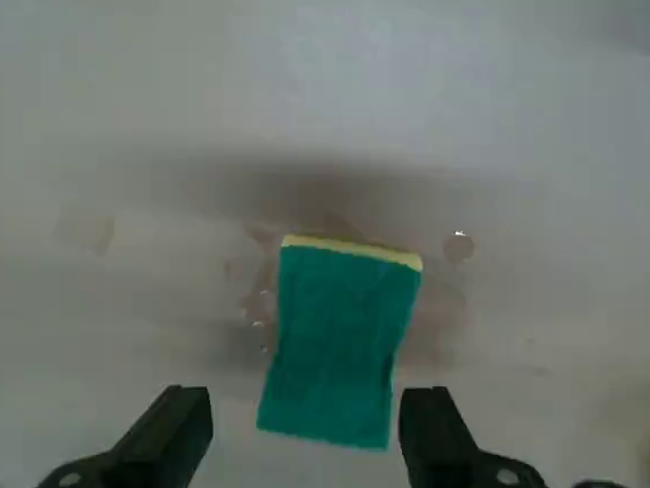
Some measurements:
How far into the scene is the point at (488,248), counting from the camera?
about 22.7 cm
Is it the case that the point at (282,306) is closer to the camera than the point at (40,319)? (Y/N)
Y
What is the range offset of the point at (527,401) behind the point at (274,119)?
about 3.5 cm
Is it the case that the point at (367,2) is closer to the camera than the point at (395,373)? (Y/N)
Y
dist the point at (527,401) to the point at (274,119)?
about 21.0 cm
